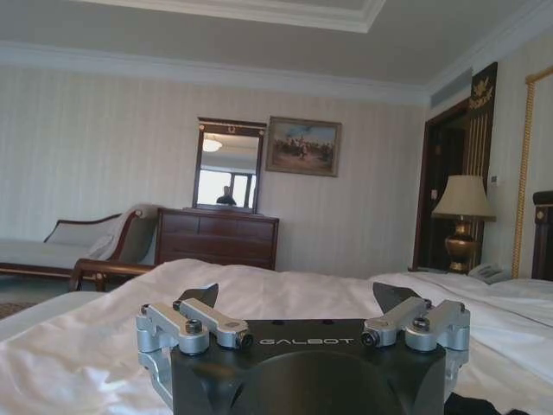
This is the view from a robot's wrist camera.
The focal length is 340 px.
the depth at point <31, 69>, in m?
3.58 metres.
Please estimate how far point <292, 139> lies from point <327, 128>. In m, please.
0.40 metres.
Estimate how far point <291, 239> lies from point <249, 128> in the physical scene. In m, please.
1.27 metres.
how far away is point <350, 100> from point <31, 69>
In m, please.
3.42 metres.
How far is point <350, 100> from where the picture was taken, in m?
3.74 metres.
